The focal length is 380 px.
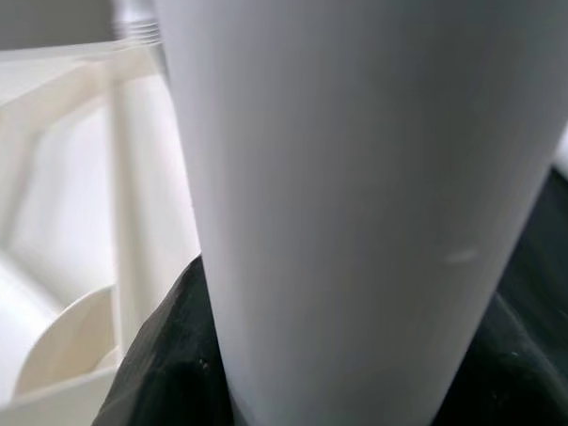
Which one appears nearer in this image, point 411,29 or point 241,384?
point 411,29

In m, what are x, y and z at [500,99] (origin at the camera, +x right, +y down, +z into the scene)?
(0.024, -0.013, 0.042)

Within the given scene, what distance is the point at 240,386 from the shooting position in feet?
0.196

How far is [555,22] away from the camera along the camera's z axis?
0.039m

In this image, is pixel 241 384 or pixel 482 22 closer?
pixel 482 22

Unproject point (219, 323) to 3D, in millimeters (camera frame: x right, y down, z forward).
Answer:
(-10, 17, 59)

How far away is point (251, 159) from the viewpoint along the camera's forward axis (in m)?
0.048

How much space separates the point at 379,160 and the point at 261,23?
2.0 cm

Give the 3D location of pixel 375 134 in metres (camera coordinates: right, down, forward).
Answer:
(0.010, -0.009, 0.043)

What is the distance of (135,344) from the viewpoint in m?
0.062

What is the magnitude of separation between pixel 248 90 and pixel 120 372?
0.152 feet

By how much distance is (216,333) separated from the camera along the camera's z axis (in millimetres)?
60

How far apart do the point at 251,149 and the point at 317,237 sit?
14mm

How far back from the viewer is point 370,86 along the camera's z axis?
0.133 ft

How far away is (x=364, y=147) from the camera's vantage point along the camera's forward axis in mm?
43

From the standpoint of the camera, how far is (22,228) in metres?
0.236

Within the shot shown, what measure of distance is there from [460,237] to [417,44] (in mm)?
26

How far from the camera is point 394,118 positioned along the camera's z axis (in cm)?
4.2

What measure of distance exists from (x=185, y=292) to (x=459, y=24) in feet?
0.181
